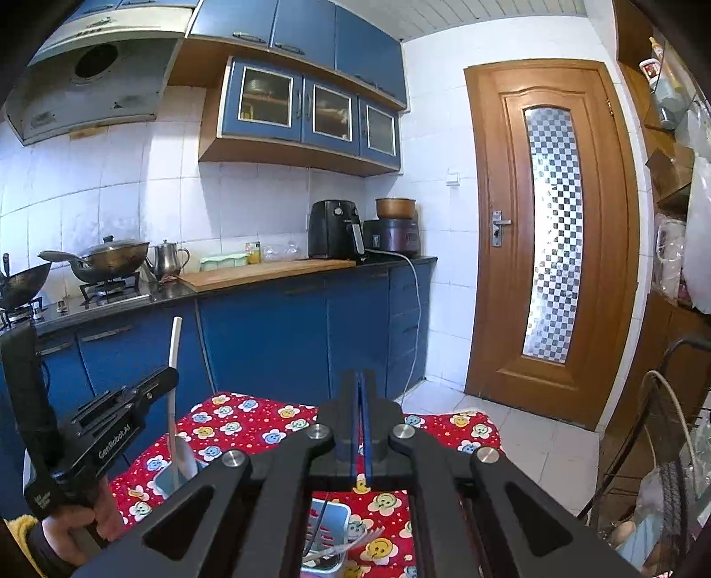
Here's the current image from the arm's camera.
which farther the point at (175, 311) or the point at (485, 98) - The point at (485, 98).
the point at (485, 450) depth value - 0.063 m.
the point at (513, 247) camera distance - 1.156 m.
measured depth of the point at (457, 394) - 1.508 m.
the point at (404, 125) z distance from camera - 1.400 m.
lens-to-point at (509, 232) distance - 1.152 m.
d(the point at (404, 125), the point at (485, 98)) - 0.554 m.
